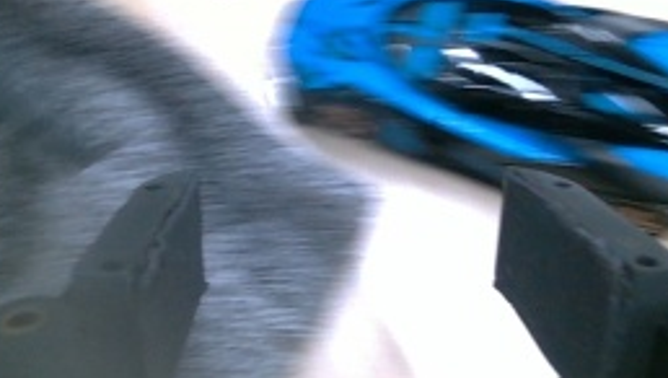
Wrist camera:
pixel (86, 174) distance from lens = 0.18 m
distance pixel (249, 244) to pixel (622, 314) = 0.12 m
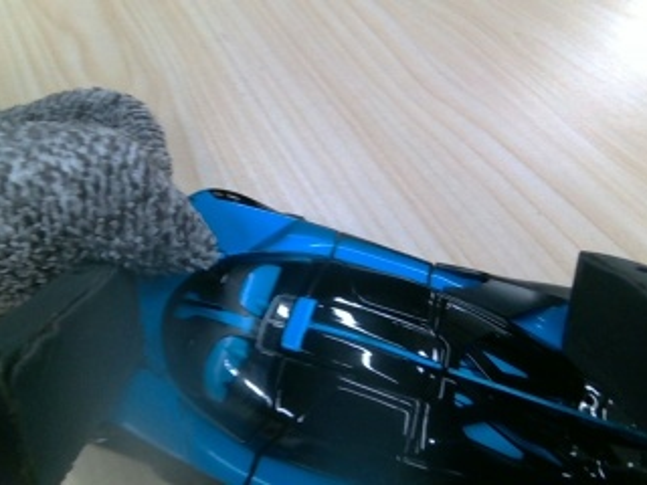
pixel (284, 21) distance from lens = 0.21 m
distance pixel (223, 176) to pixel (589, 150) = 0.14 m
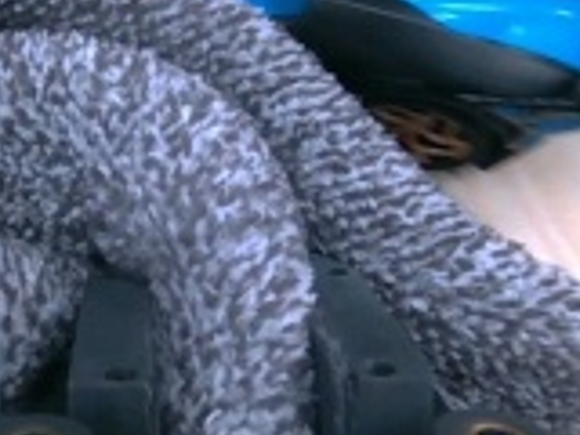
pixel (106, 237) distance from lens = 0.08 m
distance pixel (230, 335) to pixel (324, 52) = 0.05 m
